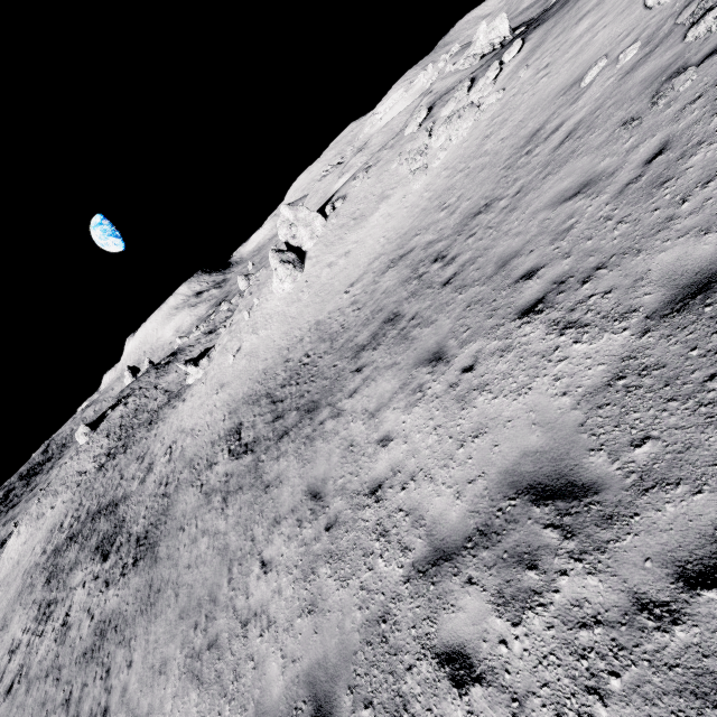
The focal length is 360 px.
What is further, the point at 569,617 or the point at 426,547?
the point at 426,547

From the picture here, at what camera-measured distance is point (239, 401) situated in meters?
21.1

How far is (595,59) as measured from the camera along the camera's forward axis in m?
9.73

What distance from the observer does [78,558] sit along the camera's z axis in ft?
80.1

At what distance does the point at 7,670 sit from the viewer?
19125 mm

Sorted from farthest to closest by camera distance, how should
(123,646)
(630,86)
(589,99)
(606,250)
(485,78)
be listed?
1. (485,78)
2. (123,646)
3. (589,99)
4. (630,86)
5. (606,250)

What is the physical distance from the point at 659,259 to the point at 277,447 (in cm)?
1158

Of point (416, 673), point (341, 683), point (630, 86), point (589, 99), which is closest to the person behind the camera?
point (416, 673)

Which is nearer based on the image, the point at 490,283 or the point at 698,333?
the point at 698,333

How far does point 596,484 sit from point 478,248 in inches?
288

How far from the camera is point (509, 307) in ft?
20.9

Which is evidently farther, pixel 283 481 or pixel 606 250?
pixel 283 481

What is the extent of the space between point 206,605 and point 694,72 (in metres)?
14.9

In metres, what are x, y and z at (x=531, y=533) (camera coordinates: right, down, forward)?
(1.77, 1.79, 3.67)

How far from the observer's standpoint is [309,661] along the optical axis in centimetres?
548

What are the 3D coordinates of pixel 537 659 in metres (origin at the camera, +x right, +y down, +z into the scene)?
(1.48, 2.50, 2.97)

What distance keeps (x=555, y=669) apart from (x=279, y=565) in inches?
252

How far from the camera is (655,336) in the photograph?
3773 millimetres

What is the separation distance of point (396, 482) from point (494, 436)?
2138 mm

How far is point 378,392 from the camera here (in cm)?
903

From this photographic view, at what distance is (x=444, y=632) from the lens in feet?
12.8

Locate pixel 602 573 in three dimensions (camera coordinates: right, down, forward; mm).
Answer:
(1975, 1739, 2906)

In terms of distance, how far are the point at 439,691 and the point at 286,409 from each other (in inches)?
469
